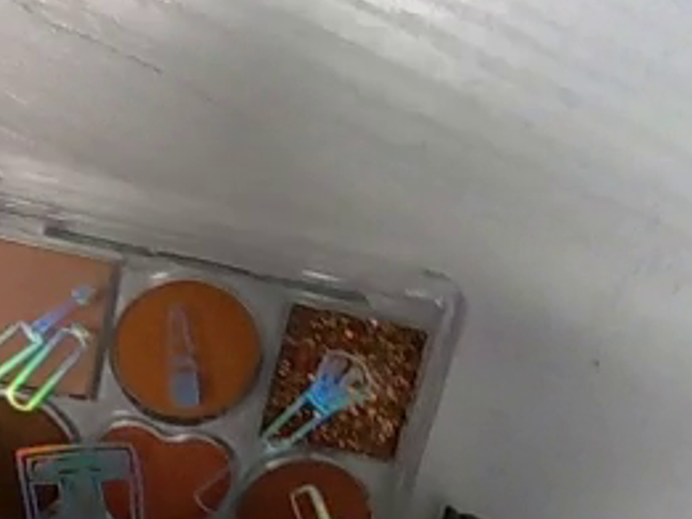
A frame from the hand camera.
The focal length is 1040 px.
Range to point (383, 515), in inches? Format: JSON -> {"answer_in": 5.8}
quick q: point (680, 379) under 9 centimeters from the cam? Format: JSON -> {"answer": false}
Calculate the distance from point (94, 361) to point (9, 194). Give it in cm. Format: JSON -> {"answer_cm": 2.4}
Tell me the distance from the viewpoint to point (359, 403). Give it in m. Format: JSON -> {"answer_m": 0.142}
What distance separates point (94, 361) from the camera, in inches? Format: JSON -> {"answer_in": 5.3}
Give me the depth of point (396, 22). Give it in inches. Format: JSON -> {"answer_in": 5.3}
